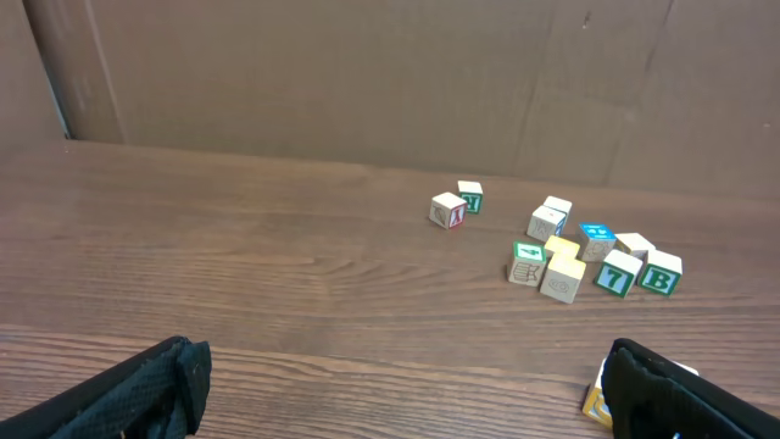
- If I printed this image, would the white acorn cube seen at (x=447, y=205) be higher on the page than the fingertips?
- Yes
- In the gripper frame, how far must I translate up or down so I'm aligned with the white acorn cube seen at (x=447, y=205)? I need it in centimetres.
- Down: 11 cm
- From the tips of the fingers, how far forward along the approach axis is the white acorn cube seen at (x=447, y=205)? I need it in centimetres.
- 35 cm
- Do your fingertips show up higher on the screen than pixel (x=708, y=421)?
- Yes
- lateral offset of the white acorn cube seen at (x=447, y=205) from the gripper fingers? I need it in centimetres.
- Right: 7 cm
